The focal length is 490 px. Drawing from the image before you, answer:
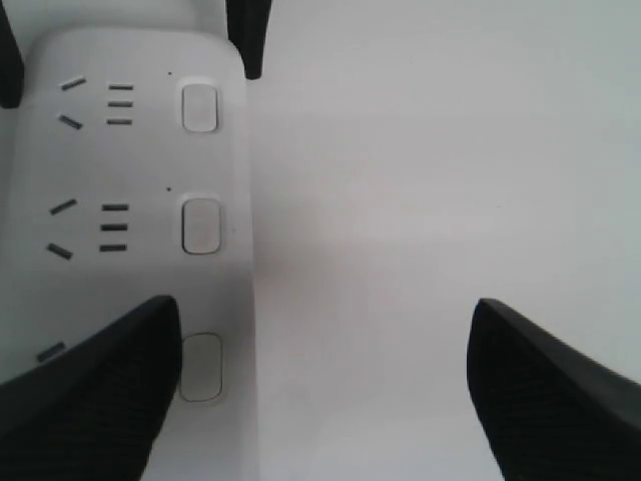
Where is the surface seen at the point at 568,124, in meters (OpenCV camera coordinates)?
(0.113, -0.043, 0.226)

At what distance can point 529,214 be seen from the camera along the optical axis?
208mm

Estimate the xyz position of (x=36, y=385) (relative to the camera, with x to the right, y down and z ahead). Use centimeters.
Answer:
(-4.3, 2.5, 7.6)

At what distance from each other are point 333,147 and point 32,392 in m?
0.146

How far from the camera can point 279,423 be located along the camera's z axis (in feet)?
0.543

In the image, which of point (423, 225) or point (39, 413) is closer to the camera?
point (39, 413)

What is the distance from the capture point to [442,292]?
0.623 feet

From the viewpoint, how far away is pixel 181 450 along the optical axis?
5.28 inches

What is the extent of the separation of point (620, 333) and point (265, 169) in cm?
15.5

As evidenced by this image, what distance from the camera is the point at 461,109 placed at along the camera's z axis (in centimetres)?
21.7

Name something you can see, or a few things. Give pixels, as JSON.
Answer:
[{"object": "switch", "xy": [200, 366]}]

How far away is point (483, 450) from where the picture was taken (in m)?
0.100

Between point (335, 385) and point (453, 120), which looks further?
point (453, 120)

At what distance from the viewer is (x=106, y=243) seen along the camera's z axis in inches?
5.77

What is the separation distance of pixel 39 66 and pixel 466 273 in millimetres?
167

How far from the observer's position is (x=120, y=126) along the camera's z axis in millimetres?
159

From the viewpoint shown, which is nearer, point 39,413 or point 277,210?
point 39,413

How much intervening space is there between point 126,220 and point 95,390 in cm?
8.2
